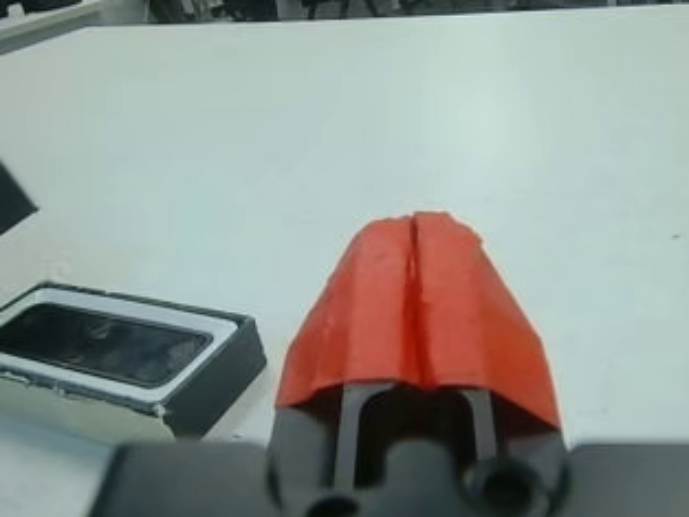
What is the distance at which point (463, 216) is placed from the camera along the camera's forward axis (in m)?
0.31

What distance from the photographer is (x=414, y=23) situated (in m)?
0.68

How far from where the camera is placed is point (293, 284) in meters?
0.29

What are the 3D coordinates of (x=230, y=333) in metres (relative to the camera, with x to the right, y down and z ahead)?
(-0.038, 0.025, 0.225)

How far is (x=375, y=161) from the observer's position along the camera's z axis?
0.39 metres

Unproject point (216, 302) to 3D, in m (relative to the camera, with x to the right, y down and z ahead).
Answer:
(-0.054, 0.019, 0.285)

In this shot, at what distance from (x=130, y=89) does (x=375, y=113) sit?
274 millimetres

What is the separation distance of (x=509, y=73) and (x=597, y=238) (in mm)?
251

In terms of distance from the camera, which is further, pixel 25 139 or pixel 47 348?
pixel 25 139

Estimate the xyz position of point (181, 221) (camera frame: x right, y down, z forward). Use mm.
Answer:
(-86, -20, 362)

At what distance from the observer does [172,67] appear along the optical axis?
678mm

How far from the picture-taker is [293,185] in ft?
1.25

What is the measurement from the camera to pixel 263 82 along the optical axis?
0.58m

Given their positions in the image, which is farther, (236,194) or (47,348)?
(236,194)

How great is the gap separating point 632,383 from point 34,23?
43.35 inches

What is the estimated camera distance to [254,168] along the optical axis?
0.41 m

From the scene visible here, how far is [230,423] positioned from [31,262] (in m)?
0.18

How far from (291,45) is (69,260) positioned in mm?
409

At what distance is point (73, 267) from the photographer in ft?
1.10

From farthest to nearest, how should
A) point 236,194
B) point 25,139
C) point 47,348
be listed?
point 25,139
point 236,194
point 47,348

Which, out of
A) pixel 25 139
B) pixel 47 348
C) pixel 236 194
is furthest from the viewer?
pixel 25 139

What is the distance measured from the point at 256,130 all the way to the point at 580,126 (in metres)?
0.22
